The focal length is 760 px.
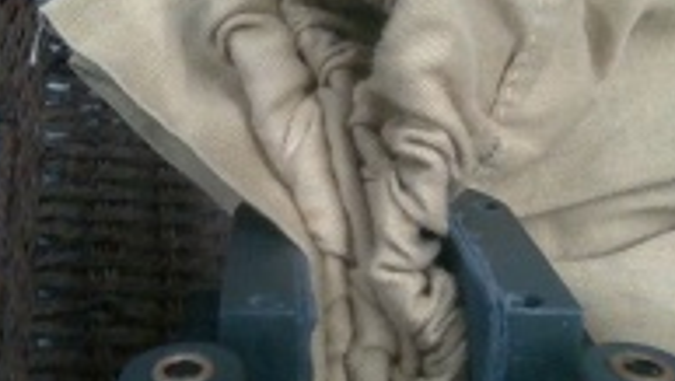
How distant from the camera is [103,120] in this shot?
1.187 feet

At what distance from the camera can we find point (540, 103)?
11.3 centimetres

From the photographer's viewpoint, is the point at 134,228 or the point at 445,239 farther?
the point at 134,228

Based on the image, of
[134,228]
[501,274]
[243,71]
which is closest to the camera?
[501,274]

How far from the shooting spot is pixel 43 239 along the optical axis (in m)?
0.321

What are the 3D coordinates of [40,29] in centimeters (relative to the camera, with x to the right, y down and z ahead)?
(-13.7, -7.4, 34.3)

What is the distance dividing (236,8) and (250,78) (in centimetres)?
1.2

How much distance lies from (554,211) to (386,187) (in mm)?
37

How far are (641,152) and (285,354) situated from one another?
0.239 feet

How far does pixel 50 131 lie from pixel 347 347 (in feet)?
0.973

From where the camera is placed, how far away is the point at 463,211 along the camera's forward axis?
0.100 m

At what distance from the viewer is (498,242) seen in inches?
3.58

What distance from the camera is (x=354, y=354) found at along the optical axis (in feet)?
0.306

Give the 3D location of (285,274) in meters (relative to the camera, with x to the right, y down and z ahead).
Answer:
(-0.006, 0.010, 0.087)

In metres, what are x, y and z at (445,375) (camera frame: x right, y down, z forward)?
(0.012, 0.021, 0.088)

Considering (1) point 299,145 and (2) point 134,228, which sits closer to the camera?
(1) point 299,145

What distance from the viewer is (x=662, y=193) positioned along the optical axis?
0.407 ft

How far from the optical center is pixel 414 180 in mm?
93

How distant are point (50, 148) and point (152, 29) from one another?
0.256 meters

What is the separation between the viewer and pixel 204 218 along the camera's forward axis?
33.3 cm

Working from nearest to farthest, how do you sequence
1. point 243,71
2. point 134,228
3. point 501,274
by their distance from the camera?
point 501,274 → point 243,71 → point 134,228

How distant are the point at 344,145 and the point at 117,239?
0.244m

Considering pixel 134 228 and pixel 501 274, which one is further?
pixel 134 228
